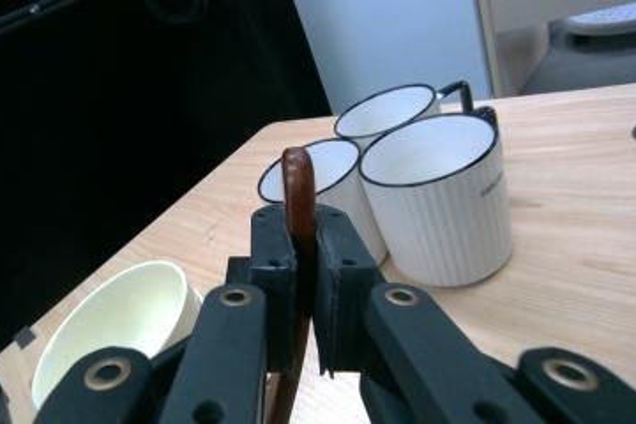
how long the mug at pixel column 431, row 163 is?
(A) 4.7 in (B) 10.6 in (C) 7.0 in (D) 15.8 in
(A)
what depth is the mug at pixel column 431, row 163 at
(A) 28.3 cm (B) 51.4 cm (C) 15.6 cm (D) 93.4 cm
(A)
